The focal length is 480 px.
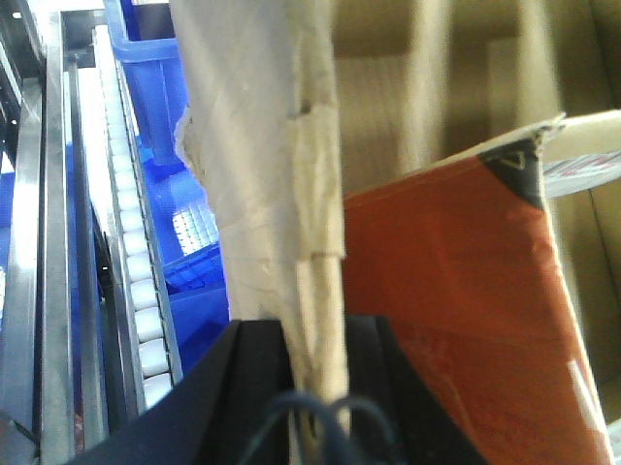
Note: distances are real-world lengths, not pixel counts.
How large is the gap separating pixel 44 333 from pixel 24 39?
0.39m

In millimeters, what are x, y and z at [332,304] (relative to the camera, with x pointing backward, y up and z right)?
(-85, -17, 6)

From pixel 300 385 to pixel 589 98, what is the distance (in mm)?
358

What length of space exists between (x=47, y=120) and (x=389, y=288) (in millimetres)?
509

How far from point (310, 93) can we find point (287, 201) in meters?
0.02

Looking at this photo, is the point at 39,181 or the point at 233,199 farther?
the point at 39,181

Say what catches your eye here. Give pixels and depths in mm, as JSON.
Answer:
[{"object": "brown cardboard box", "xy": [257, 144], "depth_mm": 117}]

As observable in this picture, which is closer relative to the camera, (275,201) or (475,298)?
(275,201)

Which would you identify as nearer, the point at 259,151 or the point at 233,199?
the point at 259,151

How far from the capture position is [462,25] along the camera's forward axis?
0.33 metres

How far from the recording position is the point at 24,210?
483 mm

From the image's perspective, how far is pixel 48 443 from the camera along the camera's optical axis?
348 millimetres

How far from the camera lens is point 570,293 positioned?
32.7cm

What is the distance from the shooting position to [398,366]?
8.6 centimetres

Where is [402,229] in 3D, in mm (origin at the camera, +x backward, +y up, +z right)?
(-182, -7, 39)

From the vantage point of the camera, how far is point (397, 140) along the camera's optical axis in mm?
307

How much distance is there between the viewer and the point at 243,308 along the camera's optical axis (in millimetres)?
154

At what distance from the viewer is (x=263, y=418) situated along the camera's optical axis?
3.01 inches
